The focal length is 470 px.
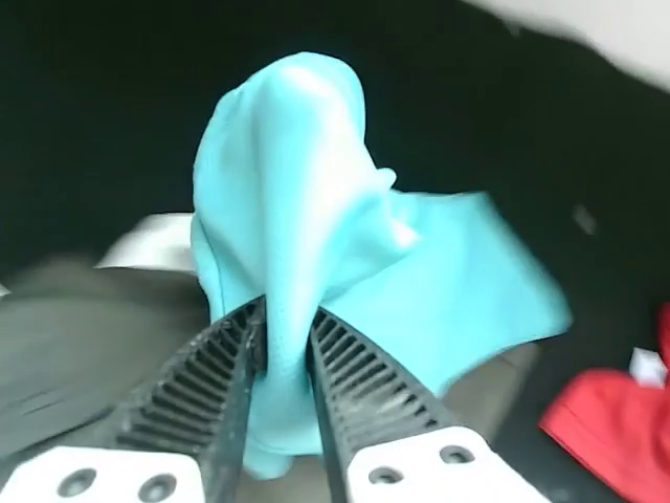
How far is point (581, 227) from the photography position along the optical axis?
30.9 centimetres

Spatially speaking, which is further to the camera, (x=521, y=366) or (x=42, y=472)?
(x=521, y=366)

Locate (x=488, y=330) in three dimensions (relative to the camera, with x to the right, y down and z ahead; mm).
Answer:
(100, 52, 289)

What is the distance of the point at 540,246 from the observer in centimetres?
30.9

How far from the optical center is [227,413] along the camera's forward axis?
0.300 feet

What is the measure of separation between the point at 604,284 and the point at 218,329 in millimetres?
271

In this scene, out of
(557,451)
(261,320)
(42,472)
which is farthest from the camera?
(557,451)

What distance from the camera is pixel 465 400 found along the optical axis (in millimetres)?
276

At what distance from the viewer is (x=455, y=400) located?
0.276 meters

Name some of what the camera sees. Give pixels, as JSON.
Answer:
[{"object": "cloth", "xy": [73, 336]}]

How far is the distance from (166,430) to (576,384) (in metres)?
0.267

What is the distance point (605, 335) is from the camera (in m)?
0.289

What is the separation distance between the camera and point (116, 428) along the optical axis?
3.26 inches

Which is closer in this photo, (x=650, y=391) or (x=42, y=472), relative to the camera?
(x=42, y=472)

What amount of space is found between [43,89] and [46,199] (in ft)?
0.270

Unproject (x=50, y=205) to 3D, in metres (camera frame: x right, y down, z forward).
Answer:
(-0.174, -0.025, 0.306)

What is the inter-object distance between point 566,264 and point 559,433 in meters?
0.102

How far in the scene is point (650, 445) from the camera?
0.874 feet
